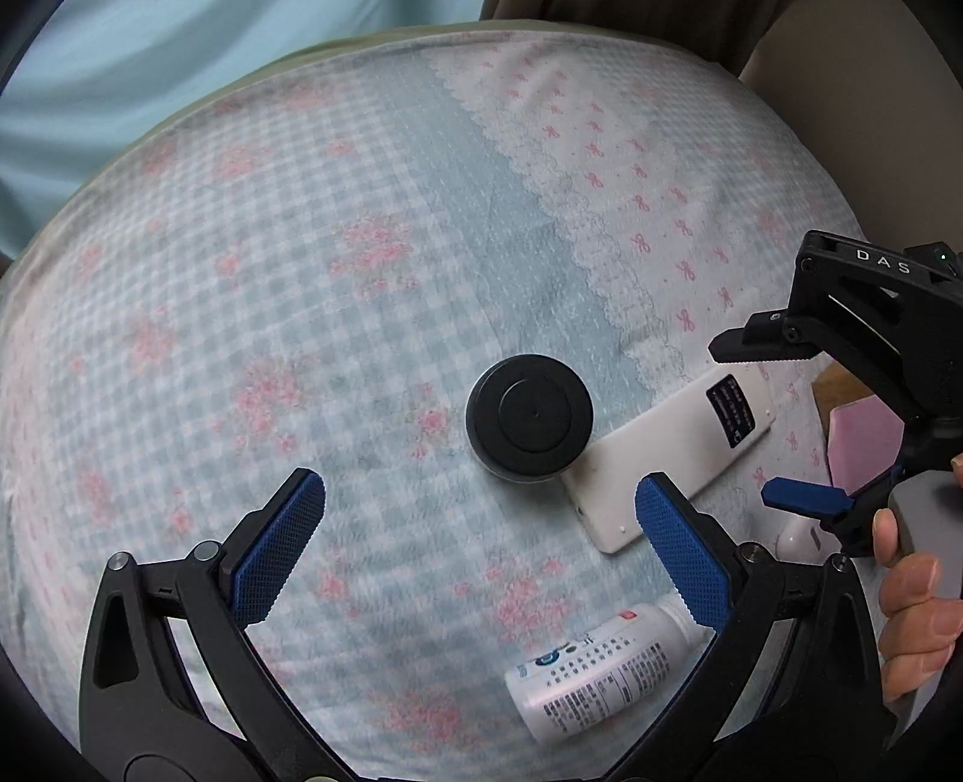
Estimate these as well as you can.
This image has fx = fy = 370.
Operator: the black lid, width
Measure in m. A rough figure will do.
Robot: approx. 0.05 m
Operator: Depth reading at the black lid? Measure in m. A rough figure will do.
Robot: approx. 0.14 m
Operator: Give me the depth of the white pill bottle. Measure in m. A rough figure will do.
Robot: approx. 0.11 m
